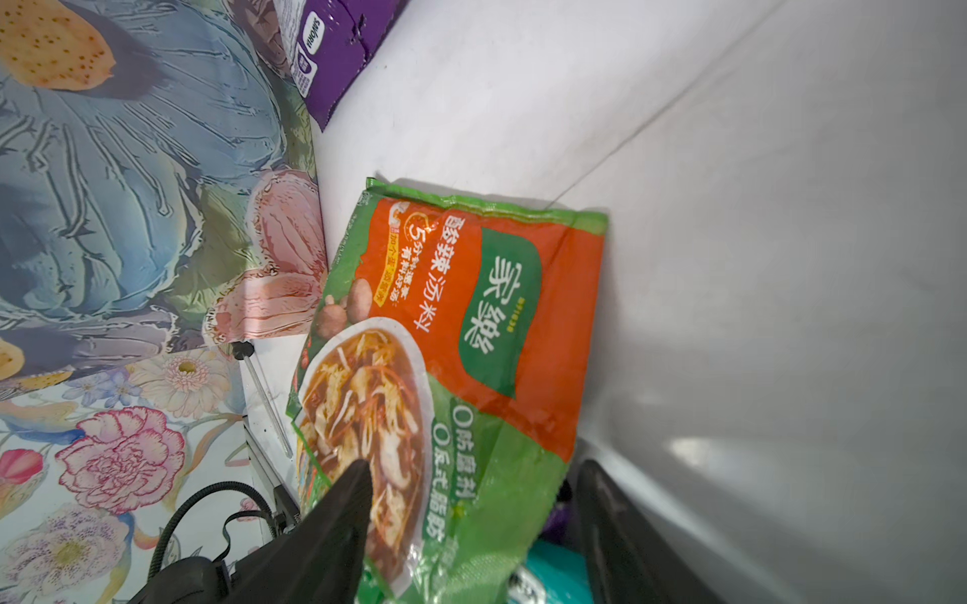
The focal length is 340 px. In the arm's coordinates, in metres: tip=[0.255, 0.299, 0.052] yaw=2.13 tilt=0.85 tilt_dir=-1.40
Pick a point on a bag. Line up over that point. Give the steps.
Bag: pixel (438, 382)
Where the gripper would land: (477, 471)
Error right in the image: about -0.022 m
Error up in the image: about 0.017 m
Image right, in the arm's axes = (cos(yaw), sin(yaw)) = (cos(2.13), sin(2.13)) = (-0.531, 0.848)
Image up, in the arm's axes = (-sin(yaw), cos(yaw)) = (-0.848, -0.531)
Move = error right * image right + error up * image up = -0.022 * (-0.531, 0.848) + 0.017 * (-0.848, -0.531) = (-0.003, -0.028) m
New position = tip + move = (0.255, 0.299) + (-0.003, -0.028) = (0.252, 0.271) m
Length of the move = sqrt((-0.003)^2 + (-0.028)^2) = 0.028 m
Lined up before moving (within 0.02 m)? 0.028 >= 0.02, so no
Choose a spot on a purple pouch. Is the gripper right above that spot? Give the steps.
Purple pouch: pixel (334, 32)
Where the gripper would land: (477, 471)
Error right in the image: about -0.115 m
Error up in the image: about 0.150 m
Image right, in the arm's axes = (cos(yaw), sin(yaw)) = (cos(2.13), sin(2.13)) = (-0.531, 0.848)
Image up, in the arm's axes = (-sin(yaw), cos(yaw)) = (-0.848, -0.531)
Move = error right * image right + error up * image up = -0.115 * (-0.531, 0.848) + 0.150 * (-0.848, -0.531) = (-0.066, -0.177) m
New position = tip + move = (0.255, 0.299) + (-0.066, -0.177) = (0.189, 0.122) m
Length of the move = sqrt((-0.066)^2 + (-0.177)^2) = 0.189 m
Lined up (within 0.02 m)? 0.189 >= 0.02, so no
